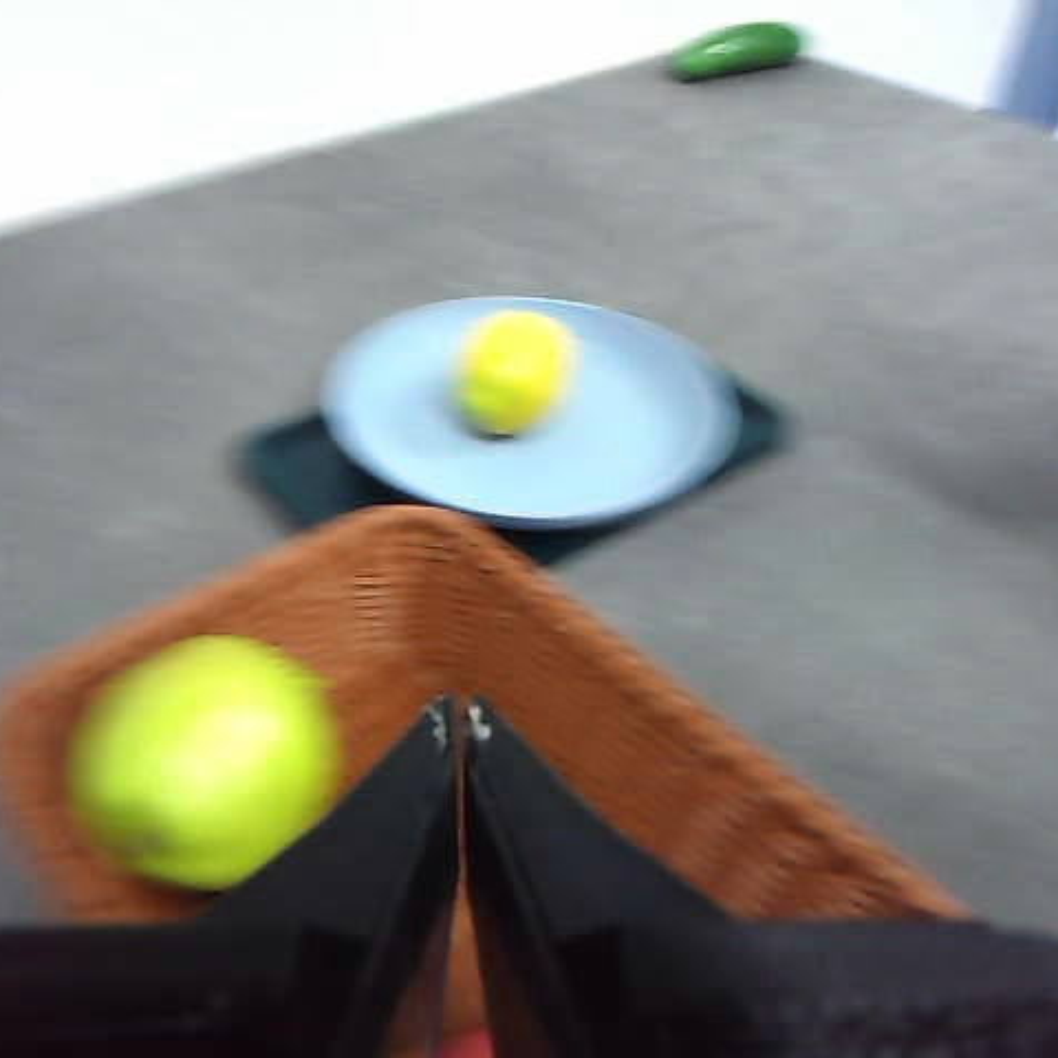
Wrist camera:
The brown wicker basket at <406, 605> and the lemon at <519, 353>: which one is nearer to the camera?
The brown wicker basket is the nearer one.
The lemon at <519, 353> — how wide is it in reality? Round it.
6 cm, roughly.
